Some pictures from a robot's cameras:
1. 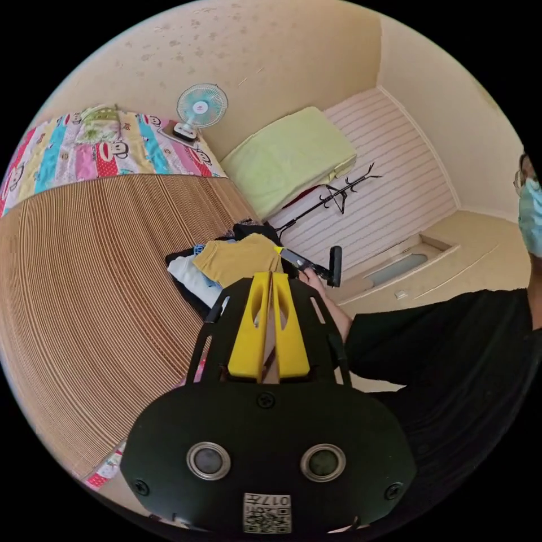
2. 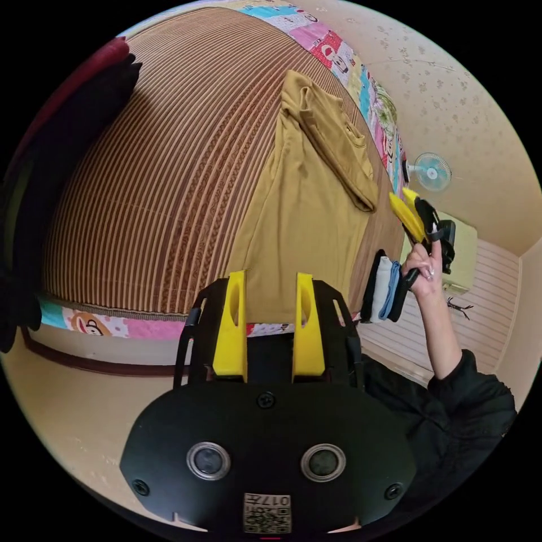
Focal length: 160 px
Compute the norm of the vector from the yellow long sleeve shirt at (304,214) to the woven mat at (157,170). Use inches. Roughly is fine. ~12 in
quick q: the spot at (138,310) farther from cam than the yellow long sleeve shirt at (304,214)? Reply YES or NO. NO
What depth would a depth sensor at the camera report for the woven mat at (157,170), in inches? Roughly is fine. About 6 in from the camera.
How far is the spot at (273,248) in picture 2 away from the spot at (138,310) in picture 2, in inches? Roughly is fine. Best guess: 11 in.
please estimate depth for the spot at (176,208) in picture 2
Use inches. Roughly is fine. About 8 in.
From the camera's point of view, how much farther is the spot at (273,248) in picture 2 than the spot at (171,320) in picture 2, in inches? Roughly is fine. It's 3 in farther away.
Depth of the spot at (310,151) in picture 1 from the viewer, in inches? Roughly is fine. It's 55 in away.
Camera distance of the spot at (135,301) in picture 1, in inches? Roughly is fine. Its depth is about 13 in.
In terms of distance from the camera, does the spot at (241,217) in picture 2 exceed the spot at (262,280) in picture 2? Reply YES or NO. NO
